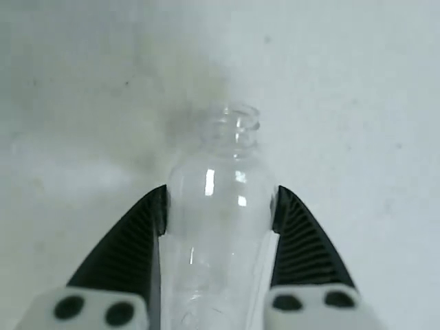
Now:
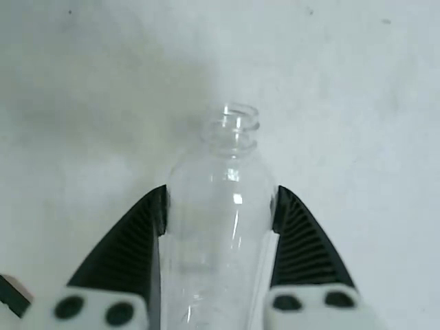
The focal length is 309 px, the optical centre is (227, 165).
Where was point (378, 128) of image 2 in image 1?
[376, 223]
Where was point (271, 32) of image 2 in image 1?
[301, 126]
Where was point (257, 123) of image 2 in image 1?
moved
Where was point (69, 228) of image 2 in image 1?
[58, 270]
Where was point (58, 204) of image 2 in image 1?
[52, 245]
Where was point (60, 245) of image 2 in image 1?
[44, 284]
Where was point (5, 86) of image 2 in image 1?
[23, 124]
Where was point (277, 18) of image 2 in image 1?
[309, 115]
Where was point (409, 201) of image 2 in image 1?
[389, 288]
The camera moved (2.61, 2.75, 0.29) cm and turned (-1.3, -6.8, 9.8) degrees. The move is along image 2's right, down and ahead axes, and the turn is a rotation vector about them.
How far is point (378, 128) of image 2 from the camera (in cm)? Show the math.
Same point in image 1: (376, 223)
Lens distortion: small
Without the rotation = (376, 223) rotated by (1.3, 6.8, -9.8) degrees = (431, 188)
Disparity in y = 188 - 128 = 60 px
Pixels from centre = 188 - 165 = 23 px
Depth = (focal length * move down - pixels from centre * move ahead) / disparity = (309 * 2.75 - 23 * 0.29) / 60 = (849.75 - 6.67) / 60 = 843.08 / 60 = 14.1 cm
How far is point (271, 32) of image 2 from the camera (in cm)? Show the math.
Same point in image 1: (301, 126)
Lens distortion: small
Without the rotation = (301, 126) rotated by (1.3, 6.8, -9.8) degrees = (332, 102)
Disparity in y = 102 - 32 = 70 px
Pixels from centre = 102 - 165 = -63 px
Depth = (focal length * move down - pixels from centre * move ahead) / disparity = (309 * 2.75 - (-63) * 0.29) / 70 = (849.75 - (-18.27)) / 70 = 868.02 / 70 = 12.4 cm
